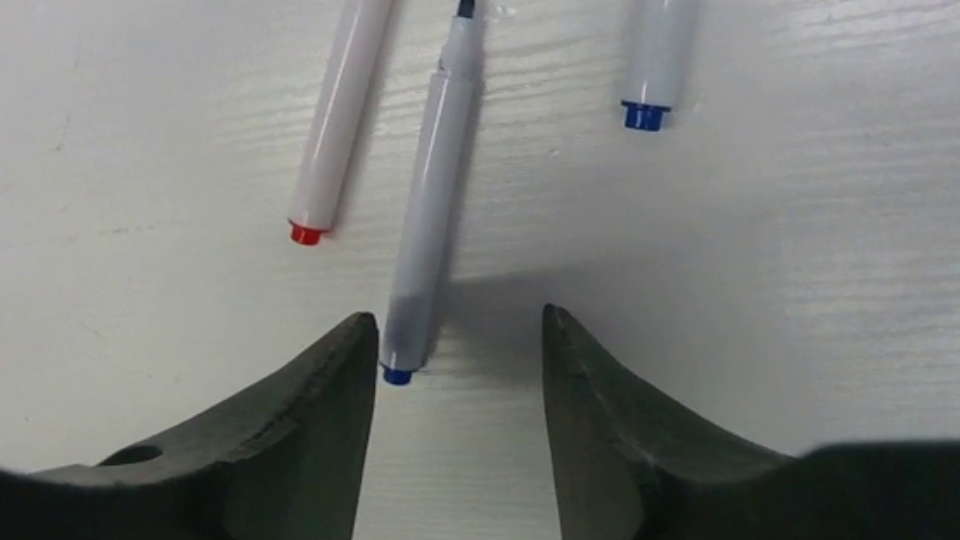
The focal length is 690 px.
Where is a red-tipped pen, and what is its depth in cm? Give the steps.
Position in the image: (350, 52)
Opposite edges: (336, 35), (381, 47)
Apparent size = sqrt((381 - 336)^2 + (47 - 35)^2) = 47 px
True size ≈ 1.1 cm
Depth = focal length * true size / apparent size = 690 * 1.1 / 47 = 16.1 cm
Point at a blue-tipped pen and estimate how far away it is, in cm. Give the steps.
Position in the image: (435, 192)
Opposite edges: (412, 184), (458, 192)
Apparent size = sqrt((458 - 412)^2 + (192 - 184)^2) = 47 px
True size ≈ 1.0 cm
Depth = focal length * true size / apparent size = 690 * 1.0 / 47 = 14.7 cm
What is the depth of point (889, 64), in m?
0.121
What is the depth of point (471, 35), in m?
0.142
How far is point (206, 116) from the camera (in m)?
0.166
